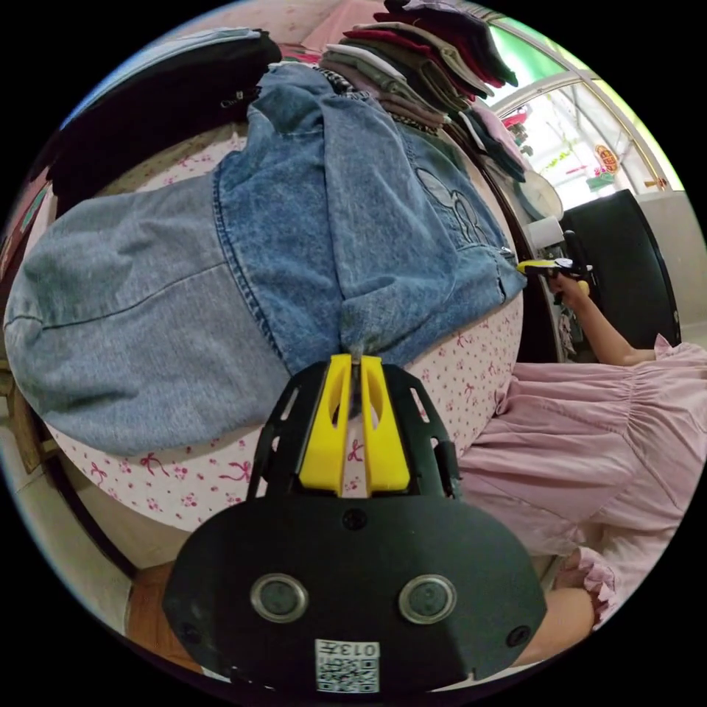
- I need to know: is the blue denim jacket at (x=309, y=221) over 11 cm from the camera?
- Yes.
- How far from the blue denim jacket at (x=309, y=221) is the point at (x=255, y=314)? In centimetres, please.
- 12.3 cm.
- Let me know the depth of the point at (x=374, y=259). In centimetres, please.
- 23.0 cm.
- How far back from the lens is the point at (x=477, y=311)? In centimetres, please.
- 31.3 cm.
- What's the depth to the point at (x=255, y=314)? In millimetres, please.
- 174 mm.
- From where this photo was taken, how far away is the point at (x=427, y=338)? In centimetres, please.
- 25.2 cm.
